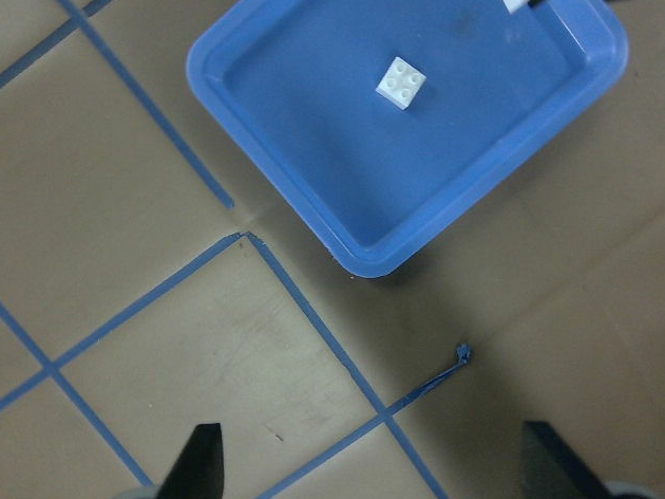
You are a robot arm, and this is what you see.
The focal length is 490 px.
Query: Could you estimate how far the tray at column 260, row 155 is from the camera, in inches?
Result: Its depth is about 17.0 inches.
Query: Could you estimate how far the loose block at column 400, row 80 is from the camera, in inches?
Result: Its depth is about 17.7 inches.
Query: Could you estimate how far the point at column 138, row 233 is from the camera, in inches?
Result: Its depth is about 18.7 inches.
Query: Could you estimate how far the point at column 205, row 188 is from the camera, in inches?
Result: Its depth is about 18.6 inches.
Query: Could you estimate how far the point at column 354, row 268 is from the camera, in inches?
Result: Its depth is about 18.0 inches.
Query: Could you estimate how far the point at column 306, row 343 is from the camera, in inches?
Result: Its depth is about 19.6 inches.
